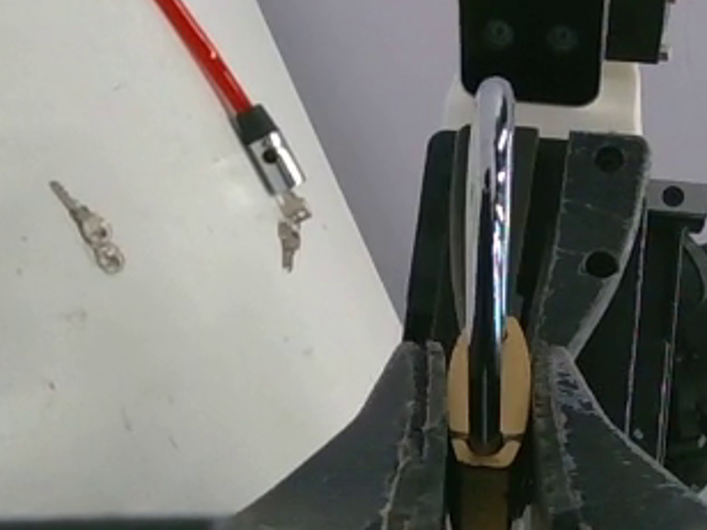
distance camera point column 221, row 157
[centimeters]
58.4 centimeters
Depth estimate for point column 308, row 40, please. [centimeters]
80.0 centimeters
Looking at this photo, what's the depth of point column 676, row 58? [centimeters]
71.2 centimeters
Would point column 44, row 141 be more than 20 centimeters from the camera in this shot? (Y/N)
Y
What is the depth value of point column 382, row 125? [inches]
31.2 inches
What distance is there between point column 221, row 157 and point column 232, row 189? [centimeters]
2.2 centimeters
